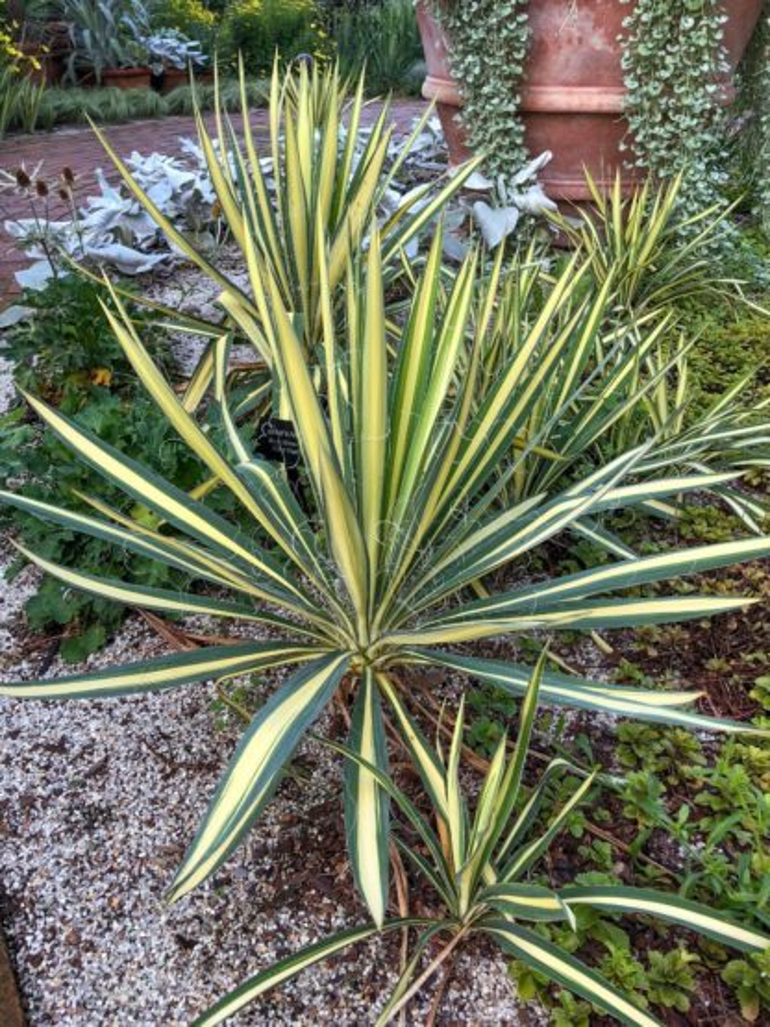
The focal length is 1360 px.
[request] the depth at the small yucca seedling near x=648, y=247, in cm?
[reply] approx. 283.8 cm
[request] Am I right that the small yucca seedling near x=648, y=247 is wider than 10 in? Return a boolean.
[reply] true
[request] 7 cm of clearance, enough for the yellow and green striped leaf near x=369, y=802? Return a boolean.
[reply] true
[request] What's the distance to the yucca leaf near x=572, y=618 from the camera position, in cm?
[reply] approx. 152.2 cm
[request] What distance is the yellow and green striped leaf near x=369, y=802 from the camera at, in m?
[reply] approx. 1.514 m
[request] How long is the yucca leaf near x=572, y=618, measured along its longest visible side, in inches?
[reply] approx. 17.6 in
